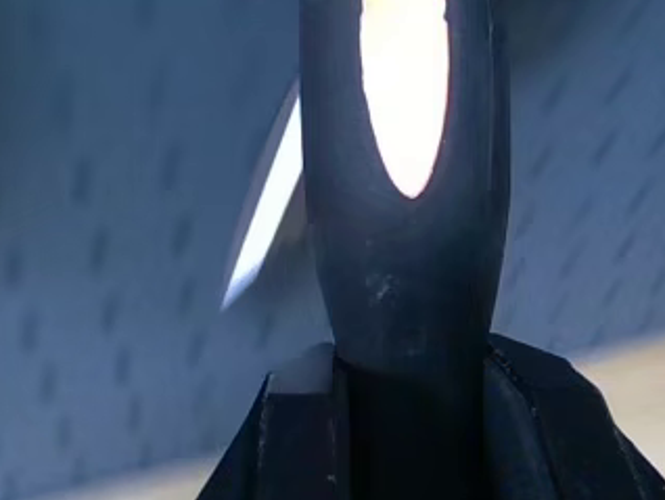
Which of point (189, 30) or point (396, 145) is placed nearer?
point (396, 145)

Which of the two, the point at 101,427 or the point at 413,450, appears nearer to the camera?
the point at 413,450

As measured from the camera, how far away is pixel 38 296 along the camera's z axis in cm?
24.5

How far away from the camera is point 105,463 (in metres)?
0.297

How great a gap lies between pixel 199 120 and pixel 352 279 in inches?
5.77

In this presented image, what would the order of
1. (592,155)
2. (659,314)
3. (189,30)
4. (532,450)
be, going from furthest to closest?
(659,314)
(592,155)
(189,30)
(532,450)

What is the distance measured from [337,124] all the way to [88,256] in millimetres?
168

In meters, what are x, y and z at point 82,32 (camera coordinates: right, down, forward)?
(-0.061, -0.053, 0.202)

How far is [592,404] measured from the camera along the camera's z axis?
0.256 ft

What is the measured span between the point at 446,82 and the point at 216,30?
0.136m

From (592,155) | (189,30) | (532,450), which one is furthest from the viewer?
(592,155)

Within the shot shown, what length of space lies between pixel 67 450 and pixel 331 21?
23.7cm

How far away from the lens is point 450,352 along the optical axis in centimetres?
8.7

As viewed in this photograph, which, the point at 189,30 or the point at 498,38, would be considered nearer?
the point at 498,38

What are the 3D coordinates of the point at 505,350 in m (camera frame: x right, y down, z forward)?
(0.019, 0.011, 0.089)

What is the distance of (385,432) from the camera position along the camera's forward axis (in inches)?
3.46

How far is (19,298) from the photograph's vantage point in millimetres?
243

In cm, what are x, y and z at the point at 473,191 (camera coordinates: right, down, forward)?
(1.5, -0.6, 8.8)

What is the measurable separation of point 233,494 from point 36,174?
0.170m

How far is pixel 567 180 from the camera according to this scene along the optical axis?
0.287 metres

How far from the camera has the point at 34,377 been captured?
0.867ft

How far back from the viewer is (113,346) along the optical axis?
0.876ft

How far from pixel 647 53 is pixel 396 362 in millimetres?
213
